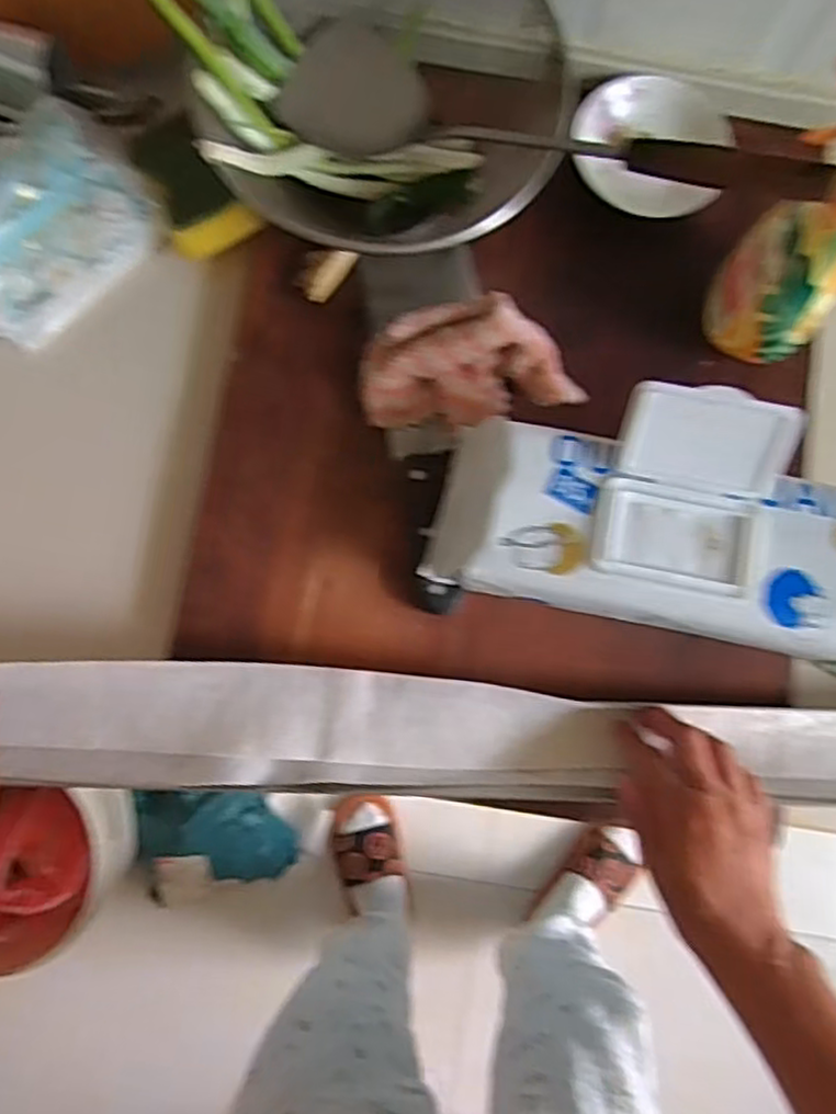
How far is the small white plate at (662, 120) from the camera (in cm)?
57.2
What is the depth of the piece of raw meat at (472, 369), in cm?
52.8
